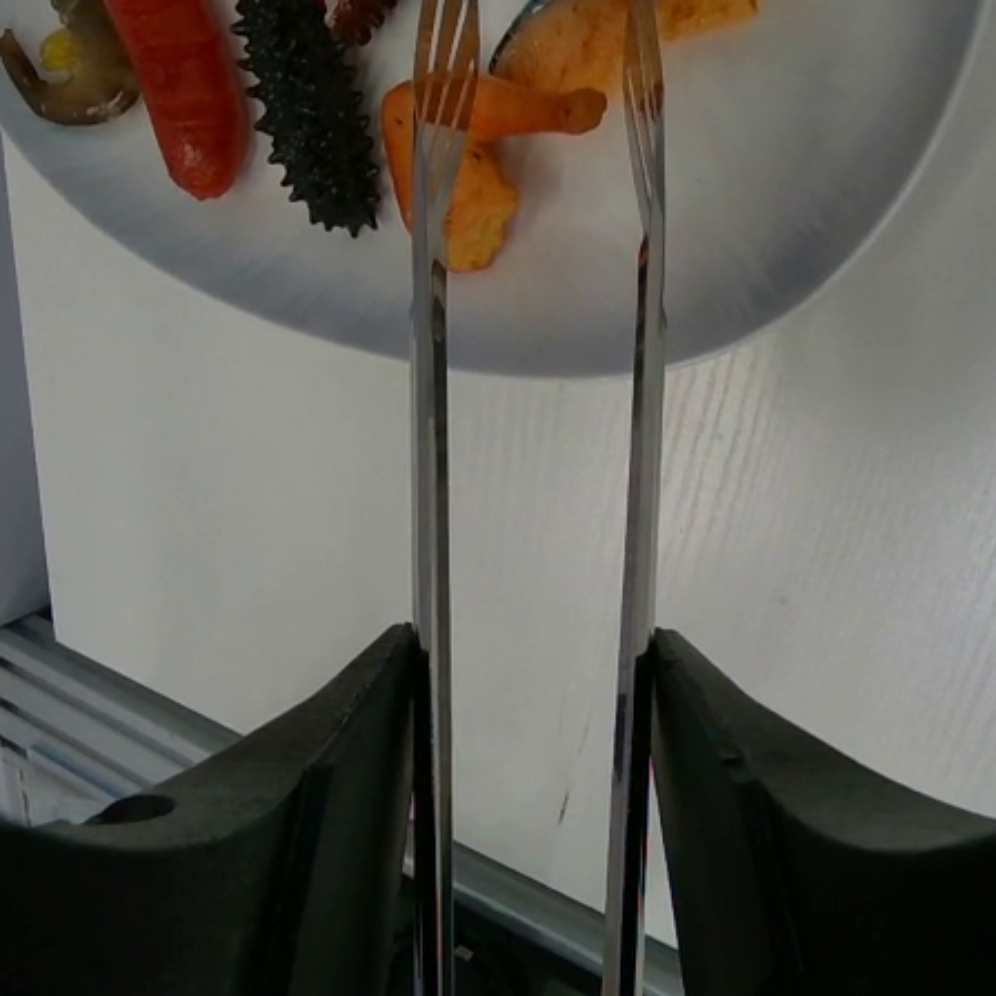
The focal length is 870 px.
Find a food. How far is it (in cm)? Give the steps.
Location: (316, 123)
Opposite edges: (256, 128), (360, 102)
Apparent span = √((360 − 256)² + (128 − 102)²) = 107 px
Real span ≈ 3.2 cm
Distance = focal length × real span ÷ apparent span = 870 × 3.2 ÷ 107 = 26.0 cm
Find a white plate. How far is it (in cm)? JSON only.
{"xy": [805, 112], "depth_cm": 20.5}
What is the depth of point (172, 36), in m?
0.253
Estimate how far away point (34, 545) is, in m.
0.473
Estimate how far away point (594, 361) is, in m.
0.230
